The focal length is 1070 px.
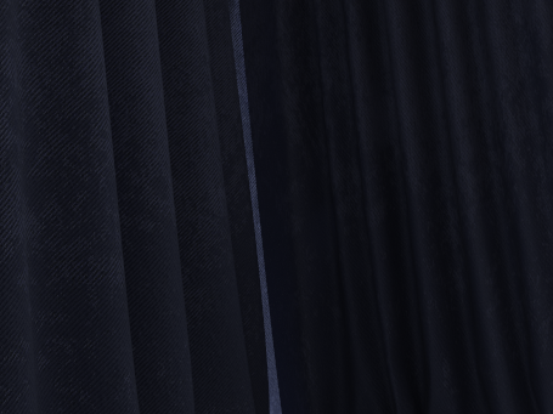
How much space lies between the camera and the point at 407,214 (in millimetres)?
1950

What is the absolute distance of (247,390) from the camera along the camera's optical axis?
1.77 metres

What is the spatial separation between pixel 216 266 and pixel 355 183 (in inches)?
14.2

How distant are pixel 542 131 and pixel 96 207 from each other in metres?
0.84

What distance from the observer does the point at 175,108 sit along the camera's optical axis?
5.48 feet

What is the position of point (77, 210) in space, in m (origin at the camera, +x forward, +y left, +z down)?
(1.33, 0.25, 0.00)

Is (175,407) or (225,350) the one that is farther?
(225,350)

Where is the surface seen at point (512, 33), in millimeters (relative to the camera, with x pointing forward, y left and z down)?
(1824, -405, -297)

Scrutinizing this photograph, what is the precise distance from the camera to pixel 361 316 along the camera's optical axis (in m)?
1.95

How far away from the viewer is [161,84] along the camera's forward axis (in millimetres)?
1513

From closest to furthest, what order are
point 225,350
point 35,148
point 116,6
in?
point 35,148
point 116,6
point 225,350

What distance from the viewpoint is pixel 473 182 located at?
1824 mm

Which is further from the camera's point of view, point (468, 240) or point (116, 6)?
point (468, 240)

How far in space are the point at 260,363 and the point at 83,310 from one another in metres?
0.65

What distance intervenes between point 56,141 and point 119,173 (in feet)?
0.59

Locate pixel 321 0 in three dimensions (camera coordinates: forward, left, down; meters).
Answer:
(1.90, -0.08, -0.37)

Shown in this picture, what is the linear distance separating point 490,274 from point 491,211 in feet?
0.38

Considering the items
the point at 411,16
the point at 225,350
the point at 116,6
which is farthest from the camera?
the point at 411,16

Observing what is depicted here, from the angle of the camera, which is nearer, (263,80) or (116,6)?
(116,6)

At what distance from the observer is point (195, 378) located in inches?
67.9

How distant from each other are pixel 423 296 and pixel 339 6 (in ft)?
1.75

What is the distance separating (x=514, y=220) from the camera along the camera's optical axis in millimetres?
1837

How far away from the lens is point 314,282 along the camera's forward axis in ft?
6.47
